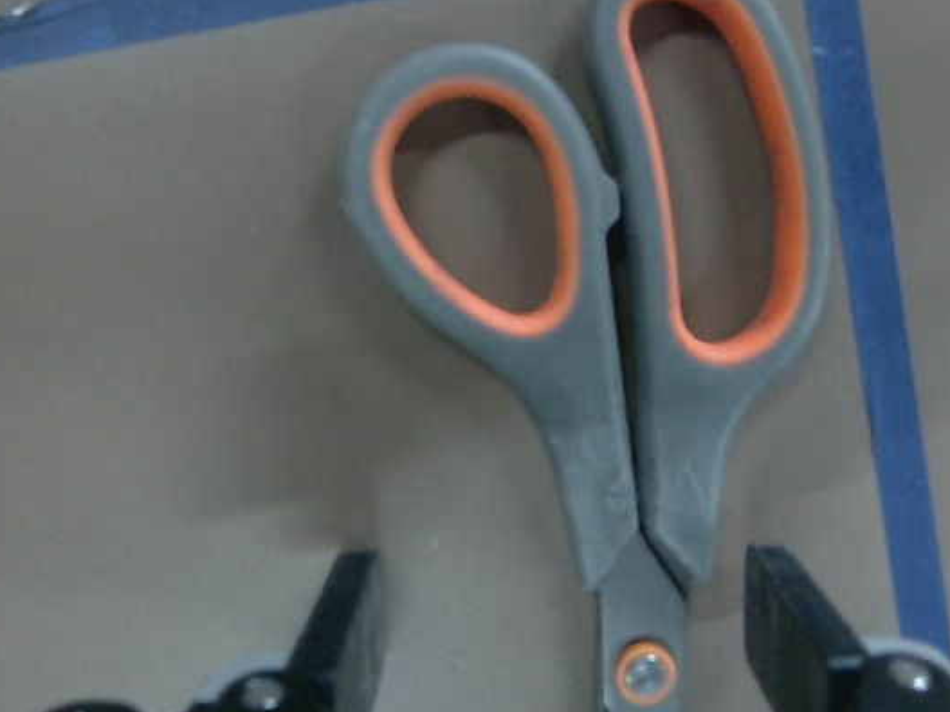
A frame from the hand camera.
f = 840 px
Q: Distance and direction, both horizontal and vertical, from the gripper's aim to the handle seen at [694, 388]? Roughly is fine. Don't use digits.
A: twenty-one millimetres to the right and forty-three millimetres up
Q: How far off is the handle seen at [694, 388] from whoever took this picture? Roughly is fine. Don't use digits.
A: one hundred thirty-nine millimetres
